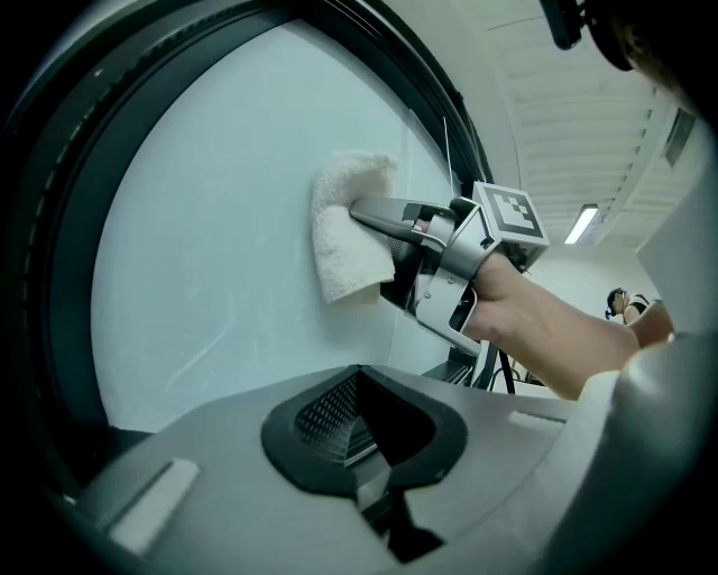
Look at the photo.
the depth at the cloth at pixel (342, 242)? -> The cloth at pixel (342, 242) sits about 166 millimeters away.
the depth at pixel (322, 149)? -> Pixel (322, 149) sits about 196 millimeters away.
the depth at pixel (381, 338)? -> Pixel (381, 338) sits about 289 millimeters away.
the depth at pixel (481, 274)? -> Pixel (481, 274) sits about 118 millimeters away.
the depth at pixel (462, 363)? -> Pixel (462, 363) sits about 528 millimeters away.
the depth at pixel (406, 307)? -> Pixel (406, 307) sits about 174 millimeters away.
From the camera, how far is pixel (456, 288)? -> I'd estimate 122 millimeters.
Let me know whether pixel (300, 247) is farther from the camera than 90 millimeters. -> Yes
